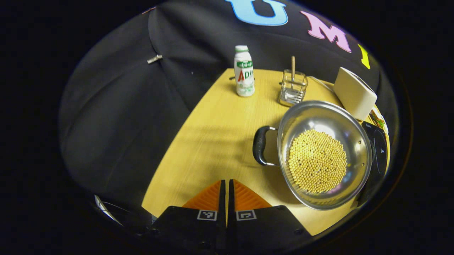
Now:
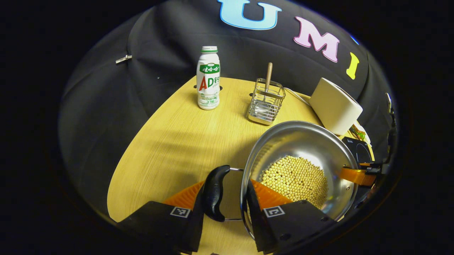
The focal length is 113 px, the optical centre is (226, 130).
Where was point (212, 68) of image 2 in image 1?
[247, 63]
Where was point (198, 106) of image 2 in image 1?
[237, 95]
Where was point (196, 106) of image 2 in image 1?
[235, 94]
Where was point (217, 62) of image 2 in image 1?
[250, 59]
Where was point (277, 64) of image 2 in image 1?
[300, 55]
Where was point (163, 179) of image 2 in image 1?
[214, 151]
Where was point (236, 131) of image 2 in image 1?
[271, 114]
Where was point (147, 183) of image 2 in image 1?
[199, 156]
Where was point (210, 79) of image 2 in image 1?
[246, 72]
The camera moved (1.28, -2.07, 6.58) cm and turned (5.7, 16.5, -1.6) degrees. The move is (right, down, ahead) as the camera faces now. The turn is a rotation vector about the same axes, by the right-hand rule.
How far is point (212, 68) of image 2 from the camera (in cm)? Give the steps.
Match in image 1: (247, 63)
Lens distortion: too large to triangulate
Depth ≈ 22.3 cm
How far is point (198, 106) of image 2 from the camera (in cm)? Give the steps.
Match in image 1: (237, 95)
Lens distortion: too large to triangulate
Depth ≈ 31.8 cm
